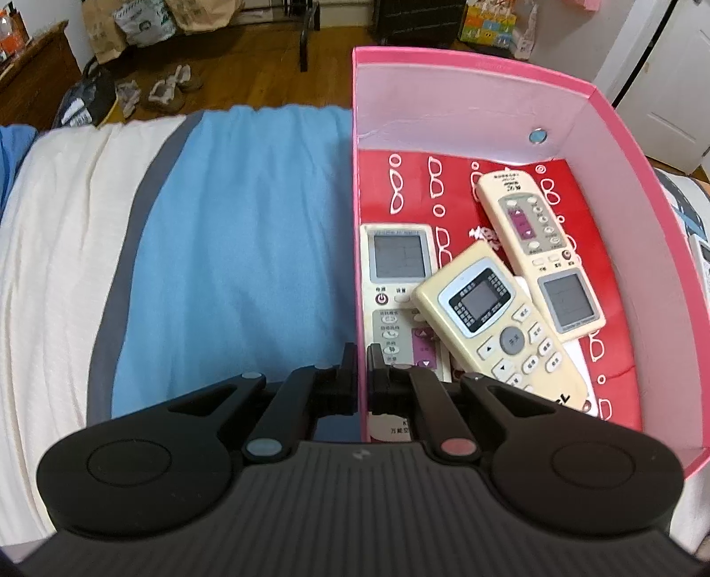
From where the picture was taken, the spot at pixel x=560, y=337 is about 0.176 m away.
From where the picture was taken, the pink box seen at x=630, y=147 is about 0.165 m away.
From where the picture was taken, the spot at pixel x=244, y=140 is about 0.289 m away.
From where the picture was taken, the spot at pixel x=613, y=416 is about 0.162 m away.
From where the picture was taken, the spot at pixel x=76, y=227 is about 0.235 m away.
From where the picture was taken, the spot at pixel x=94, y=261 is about 0.223 m away.
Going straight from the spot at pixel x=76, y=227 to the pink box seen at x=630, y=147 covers 0.482 m.
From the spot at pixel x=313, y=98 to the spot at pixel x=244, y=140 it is 0.784 m.
